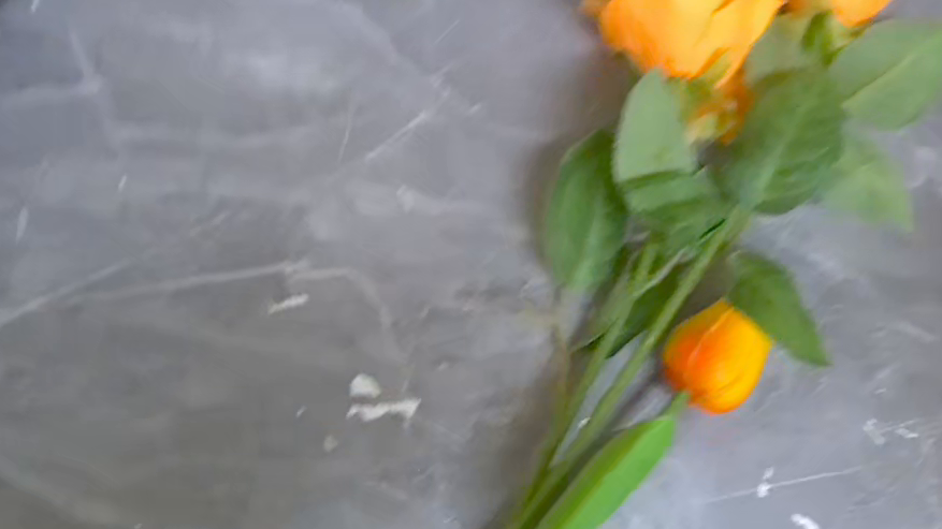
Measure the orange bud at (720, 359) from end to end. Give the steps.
Actual span: about 3.4 cm
Edges: (679, 325), (754, 388)
Apparent span = sqrt((754 - 679)^2 + (388 - 325)^2) = 98 px
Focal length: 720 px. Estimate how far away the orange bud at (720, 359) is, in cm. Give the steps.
Depth = focal length * actual span / apparent span = 720 * 3.4 / 98 = 25.0 cm
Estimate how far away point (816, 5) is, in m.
0.305
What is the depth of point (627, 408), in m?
0.276
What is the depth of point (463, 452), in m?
0.258
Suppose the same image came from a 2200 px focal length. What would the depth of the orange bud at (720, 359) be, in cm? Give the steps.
Depth = focal length * actual span / apparent span = 2200 * 3.4 / 98 = 76.3 cm
